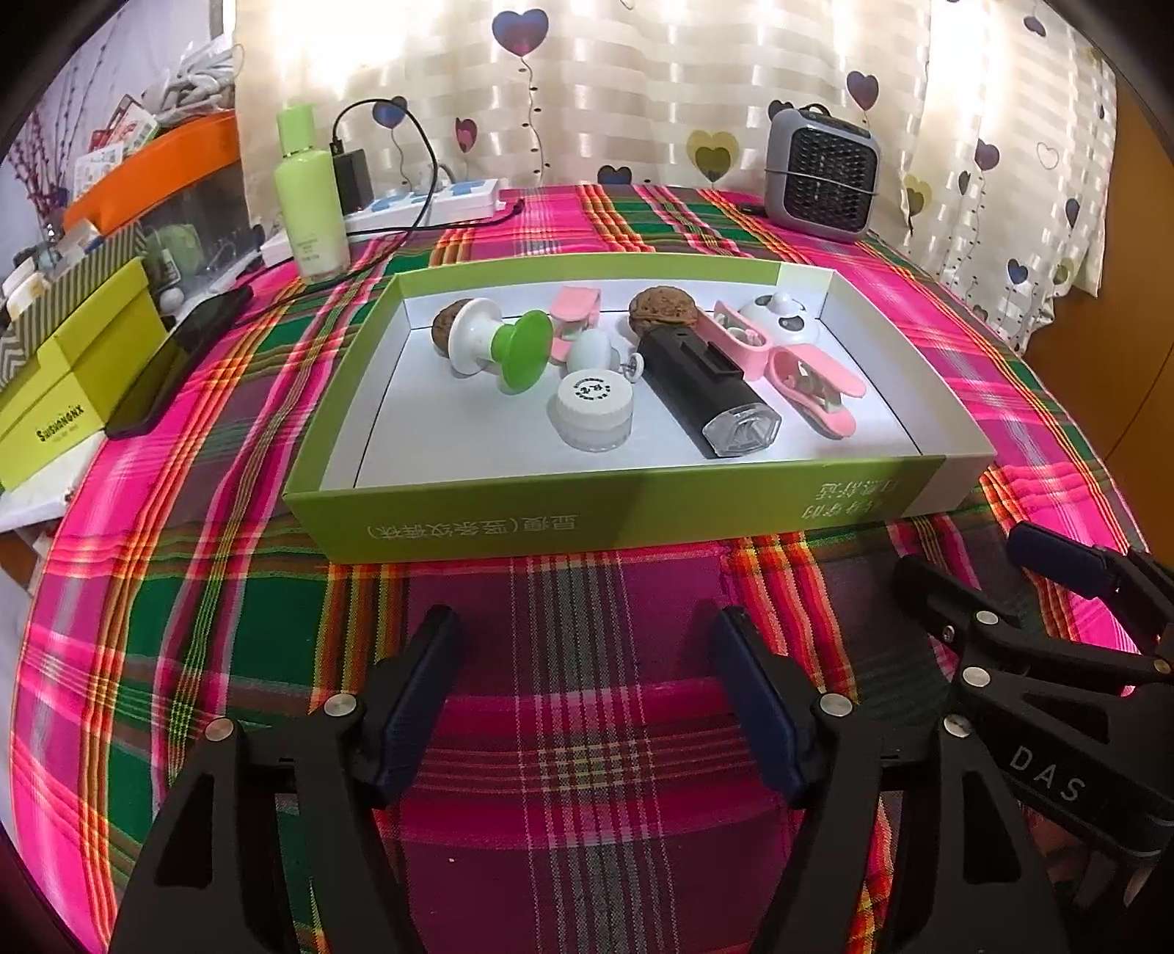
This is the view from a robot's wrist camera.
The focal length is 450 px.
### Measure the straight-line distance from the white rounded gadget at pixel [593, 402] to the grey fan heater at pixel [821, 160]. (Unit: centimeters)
Roughly 38.3 centimeters.

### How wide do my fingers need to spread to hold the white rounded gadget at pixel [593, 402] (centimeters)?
Approximately 2.7 centimeters.

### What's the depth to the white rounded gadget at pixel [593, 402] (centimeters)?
Roughly 15.0 centimeters from the viewpoint.

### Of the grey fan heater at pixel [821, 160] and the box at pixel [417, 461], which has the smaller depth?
The box, it seems.

